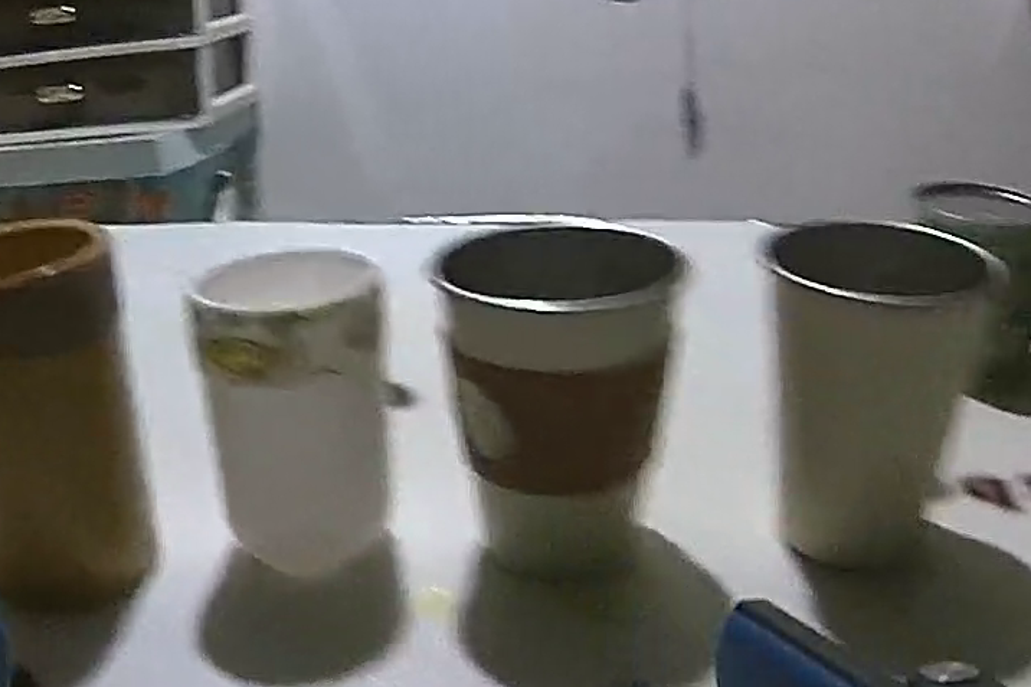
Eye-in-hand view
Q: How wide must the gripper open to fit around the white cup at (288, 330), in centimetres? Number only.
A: 5.7
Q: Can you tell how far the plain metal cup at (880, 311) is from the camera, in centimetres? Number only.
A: 29.7
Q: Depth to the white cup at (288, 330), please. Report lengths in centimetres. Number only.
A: 32.6
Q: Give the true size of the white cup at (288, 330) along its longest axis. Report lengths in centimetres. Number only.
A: 11.2
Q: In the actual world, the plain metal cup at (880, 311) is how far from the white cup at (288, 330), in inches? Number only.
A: 7.1
